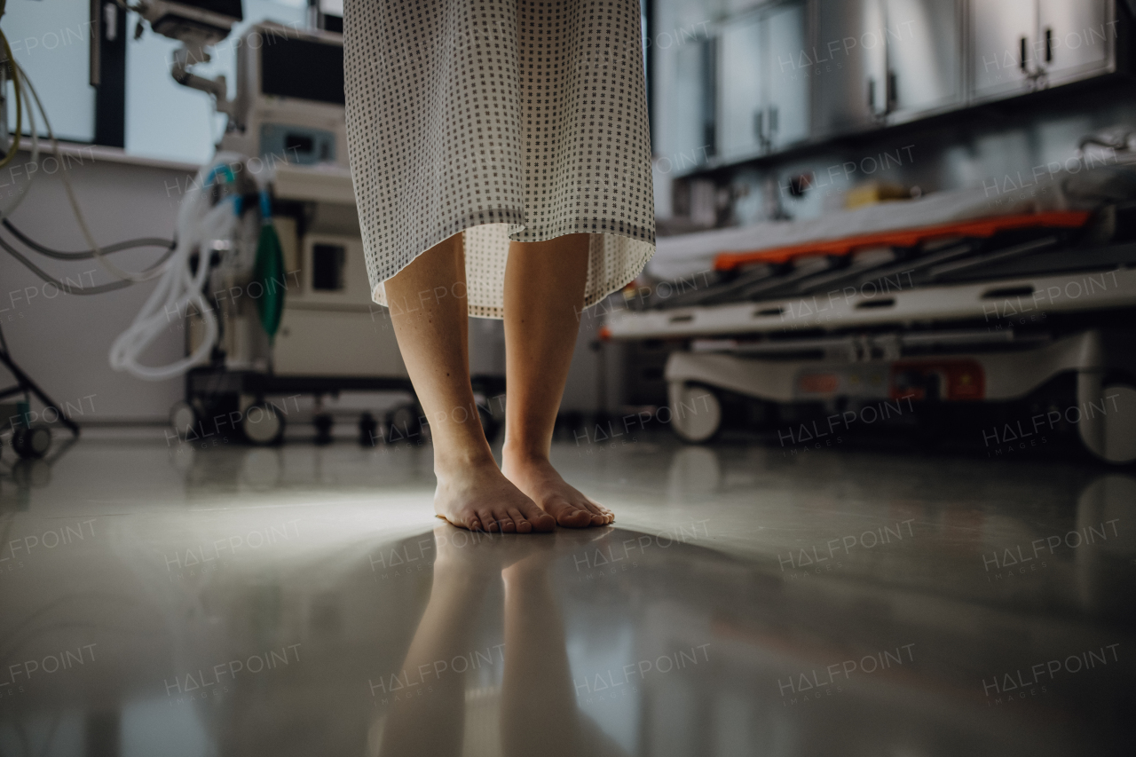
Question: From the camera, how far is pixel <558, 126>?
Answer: around 1.555m

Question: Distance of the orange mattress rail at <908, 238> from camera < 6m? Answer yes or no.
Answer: yes

